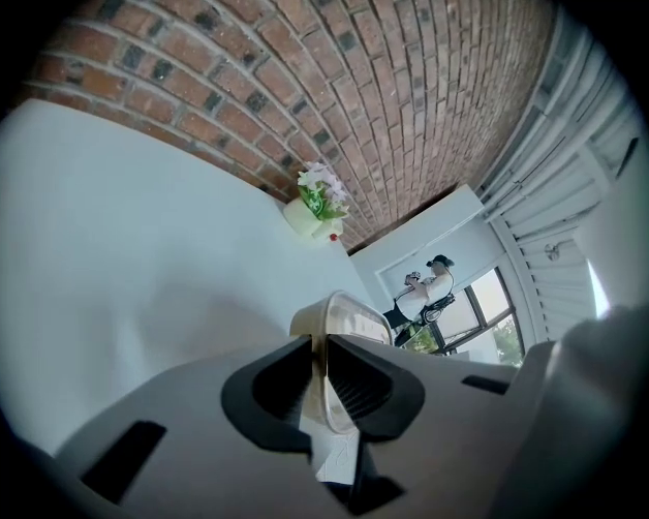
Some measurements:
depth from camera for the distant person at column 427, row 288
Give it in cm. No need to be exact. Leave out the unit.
124
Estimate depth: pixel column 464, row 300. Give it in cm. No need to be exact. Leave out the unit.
203
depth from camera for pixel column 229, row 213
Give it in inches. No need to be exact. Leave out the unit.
10
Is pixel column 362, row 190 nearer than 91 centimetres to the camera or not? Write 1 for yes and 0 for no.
1
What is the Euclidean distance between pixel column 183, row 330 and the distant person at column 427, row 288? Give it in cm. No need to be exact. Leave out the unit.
155
